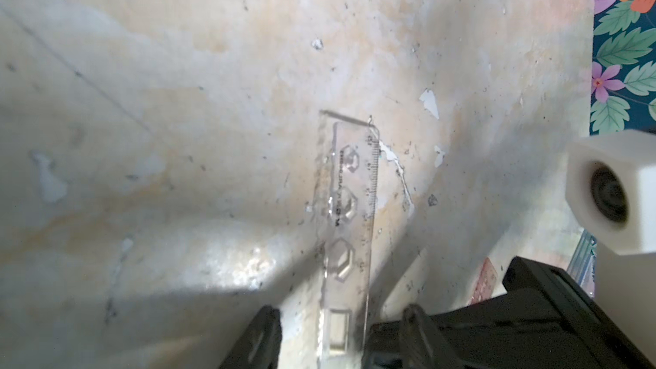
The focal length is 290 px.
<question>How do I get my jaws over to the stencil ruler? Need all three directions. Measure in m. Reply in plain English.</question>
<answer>0.001 m right, 0.033 m up and 0.027 m forward, gripper frame.</answer>
